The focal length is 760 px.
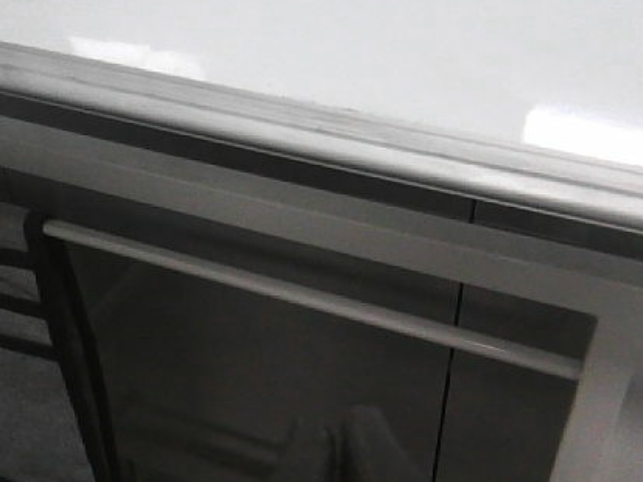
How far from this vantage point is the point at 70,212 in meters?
0.427

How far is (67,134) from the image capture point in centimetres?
35.6

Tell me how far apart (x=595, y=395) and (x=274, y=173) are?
0.586 ft

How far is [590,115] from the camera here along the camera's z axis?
0.264 meters

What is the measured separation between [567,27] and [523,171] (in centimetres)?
5.1

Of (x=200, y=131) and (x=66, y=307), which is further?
(x=66, y=307)

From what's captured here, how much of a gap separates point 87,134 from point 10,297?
7.14 inches

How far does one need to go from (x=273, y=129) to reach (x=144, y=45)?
7.0 centimetres

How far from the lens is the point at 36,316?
483 millimetres

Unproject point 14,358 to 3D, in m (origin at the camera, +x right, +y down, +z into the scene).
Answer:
(-0.206, 0.079, 0.519)

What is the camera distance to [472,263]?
1.018 feet

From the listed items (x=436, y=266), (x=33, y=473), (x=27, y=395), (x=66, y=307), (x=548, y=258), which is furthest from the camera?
(x=33, y=473)

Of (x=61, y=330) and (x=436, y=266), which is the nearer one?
(x=436, y=266)

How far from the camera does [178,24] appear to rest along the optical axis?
1.032ft

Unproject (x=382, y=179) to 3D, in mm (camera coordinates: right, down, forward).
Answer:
(23, -23, 289)

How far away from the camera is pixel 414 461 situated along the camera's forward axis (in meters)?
0.453

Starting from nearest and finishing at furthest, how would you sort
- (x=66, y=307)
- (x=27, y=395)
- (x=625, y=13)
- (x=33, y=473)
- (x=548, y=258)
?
(x=625, y=13) → (x=548, y=258) → (x=66, y=307) → (x=27, y=395) → (x=33, y=473)

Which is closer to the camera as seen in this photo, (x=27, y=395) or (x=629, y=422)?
(x=629, y=422)

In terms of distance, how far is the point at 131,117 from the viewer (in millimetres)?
321

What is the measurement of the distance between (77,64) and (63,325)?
8.24 inches

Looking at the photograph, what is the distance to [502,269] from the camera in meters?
0.306

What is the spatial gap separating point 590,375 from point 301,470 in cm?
27.9

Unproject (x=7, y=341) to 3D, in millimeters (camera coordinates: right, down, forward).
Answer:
(-207, 66, 511)
